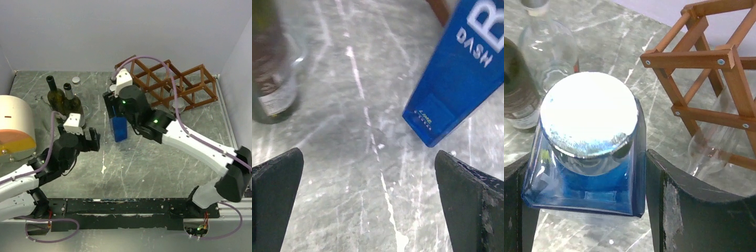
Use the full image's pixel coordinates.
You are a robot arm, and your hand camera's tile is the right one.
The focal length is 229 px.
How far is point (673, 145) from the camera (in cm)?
44.3
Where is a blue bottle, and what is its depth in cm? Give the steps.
Pixel: (588, 184)
Opposite edges: (581, 211), (594, 72)
Size in the image = sqrt((594 - 581)**2 + (211 - 72)**2) = 140 px
Actual size ~ 6.3 cm
Distance from the camera = focal length * actual size / size in the image = 229 * 6.3 / 140 = 10.3 cm
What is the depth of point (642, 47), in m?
0.523
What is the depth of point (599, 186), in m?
0.105
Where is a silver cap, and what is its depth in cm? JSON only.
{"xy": [589, 112], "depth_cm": 9.6}
